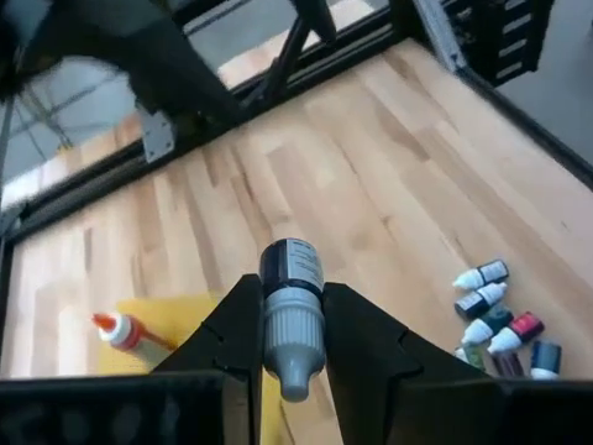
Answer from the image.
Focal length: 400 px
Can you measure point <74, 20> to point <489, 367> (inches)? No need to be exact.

15 inches

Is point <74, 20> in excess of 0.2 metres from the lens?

no

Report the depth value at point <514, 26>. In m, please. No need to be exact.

0.66 metres

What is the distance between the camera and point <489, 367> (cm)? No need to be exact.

35 centimetres

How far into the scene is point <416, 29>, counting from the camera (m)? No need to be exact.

0.60 metres

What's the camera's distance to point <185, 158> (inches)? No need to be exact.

24 inches

